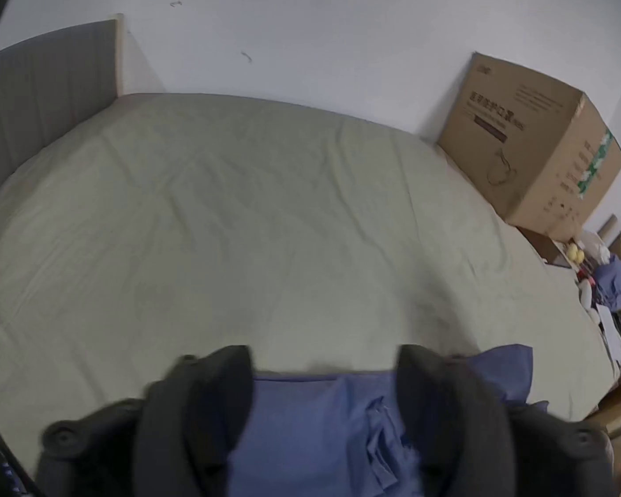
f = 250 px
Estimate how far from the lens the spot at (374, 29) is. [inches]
27.2
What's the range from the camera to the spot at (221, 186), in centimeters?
42.8
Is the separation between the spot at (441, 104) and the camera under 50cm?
no
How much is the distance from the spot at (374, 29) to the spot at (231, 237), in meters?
0.953
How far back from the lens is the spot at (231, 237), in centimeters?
35.4
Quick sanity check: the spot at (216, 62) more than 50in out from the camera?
no
